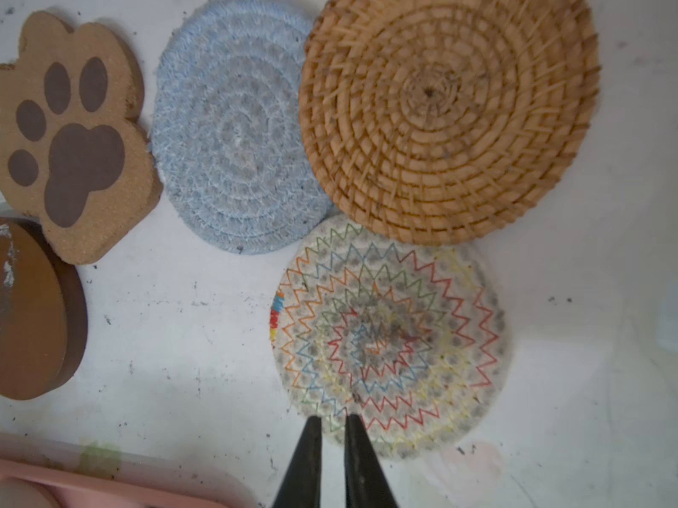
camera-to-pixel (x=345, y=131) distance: 11.9 cm.
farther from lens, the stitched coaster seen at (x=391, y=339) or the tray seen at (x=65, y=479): The tray.
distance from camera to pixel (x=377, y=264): 12.7 cm.
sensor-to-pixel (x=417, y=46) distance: 11.5 cm.
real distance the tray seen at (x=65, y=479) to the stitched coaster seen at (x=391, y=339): 22.2 cm.
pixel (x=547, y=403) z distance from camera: 11.5 cm.
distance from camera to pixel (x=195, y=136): 14.0 cm.
